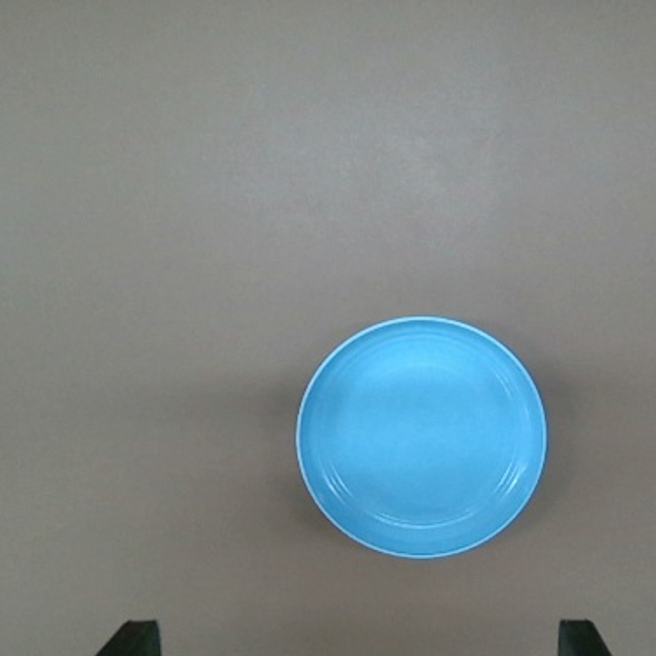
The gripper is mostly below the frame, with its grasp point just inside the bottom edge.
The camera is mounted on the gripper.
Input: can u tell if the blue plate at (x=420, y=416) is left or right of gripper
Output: right
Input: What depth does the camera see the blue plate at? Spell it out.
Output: fifty-five centimetres
